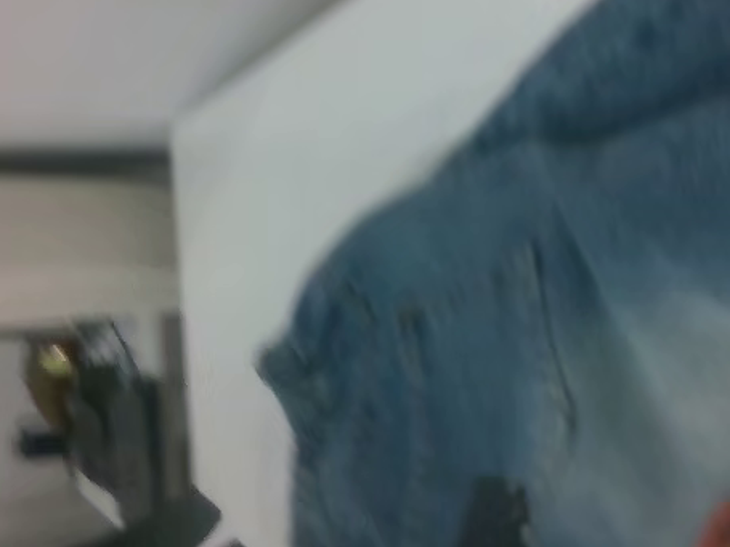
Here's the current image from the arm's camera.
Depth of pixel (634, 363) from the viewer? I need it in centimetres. approx. 30.2 cm
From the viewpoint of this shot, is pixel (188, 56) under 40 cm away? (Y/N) N
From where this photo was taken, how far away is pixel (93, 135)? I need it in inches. approx. 34.3 in
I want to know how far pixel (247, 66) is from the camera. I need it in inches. approx. 27.1 in
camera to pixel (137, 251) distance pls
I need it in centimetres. approx. 92.7 cm
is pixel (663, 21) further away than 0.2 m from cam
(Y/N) Y
